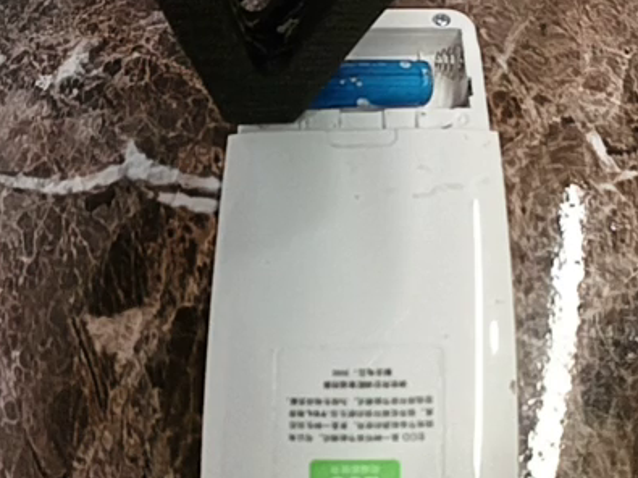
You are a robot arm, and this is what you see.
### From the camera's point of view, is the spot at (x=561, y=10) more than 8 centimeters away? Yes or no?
Yes

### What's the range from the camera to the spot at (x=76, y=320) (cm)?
11.8 centimeters

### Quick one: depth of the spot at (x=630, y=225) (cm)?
11.0 centimeters

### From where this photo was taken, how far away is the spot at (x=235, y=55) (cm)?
8.9 centimeters

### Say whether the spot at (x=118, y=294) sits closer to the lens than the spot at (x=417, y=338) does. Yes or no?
No

